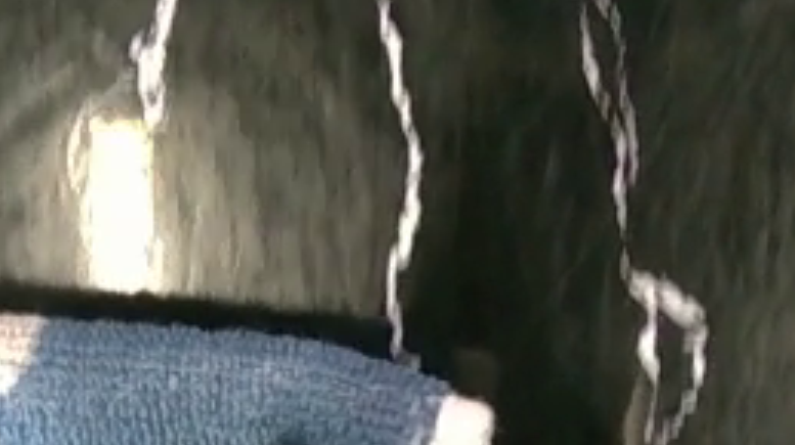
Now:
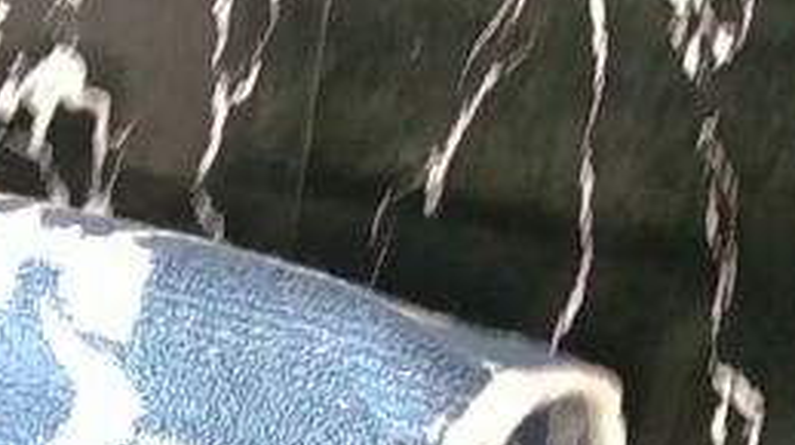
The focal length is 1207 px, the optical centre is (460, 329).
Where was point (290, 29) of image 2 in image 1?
out of view
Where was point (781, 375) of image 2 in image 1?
[722, 261]
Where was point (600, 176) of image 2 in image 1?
[409, 26]
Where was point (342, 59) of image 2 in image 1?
out of view
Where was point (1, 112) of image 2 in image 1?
out of view
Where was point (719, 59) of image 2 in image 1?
out of view
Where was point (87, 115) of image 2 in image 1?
out of view
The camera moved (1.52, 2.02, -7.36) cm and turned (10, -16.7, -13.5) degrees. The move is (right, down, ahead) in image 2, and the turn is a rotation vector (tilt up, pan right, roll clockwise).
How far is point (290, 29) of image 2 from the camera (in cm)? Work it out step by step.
Same point in image 1: out of view, so can't triangulate
Depth by eye: about 23.1 cm
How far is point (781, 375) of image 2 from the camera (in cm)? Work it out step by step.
Same point in image 1: (722, 261)
Lens distortion: small
Without the rotation = (722, 261) rotated by (-10, 16.7, 13.5) degrees = (1114, 593)
Shift in x = 1114 - 781 = 333 px
Pixels from centre = 1114 - 460 = 654 px
Depth = (focal length * move right - pixels from centre * move ahead) / shift = (1207 * 1.52 - 654 * (-7.36)) / 333 = (1834.64 - (-4813.44)) / 333 = 6648.08 / 333 = 20.0 cm
